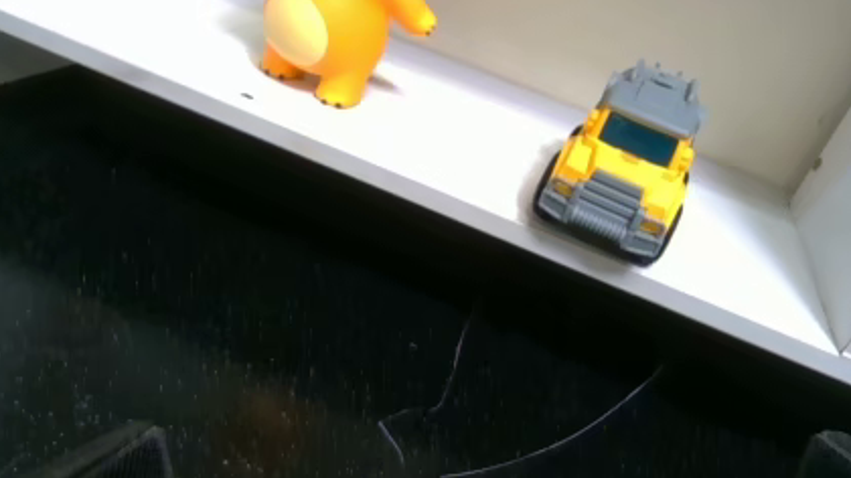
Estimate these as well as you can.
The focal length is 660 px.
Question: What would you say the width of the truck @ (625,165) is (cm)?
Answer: Probably around 5.5 cm.

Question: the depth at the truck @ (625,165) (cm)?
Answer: Somewhere near 27.9 cm.

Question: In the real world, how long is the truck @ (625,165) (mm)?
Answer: close to 88 mm

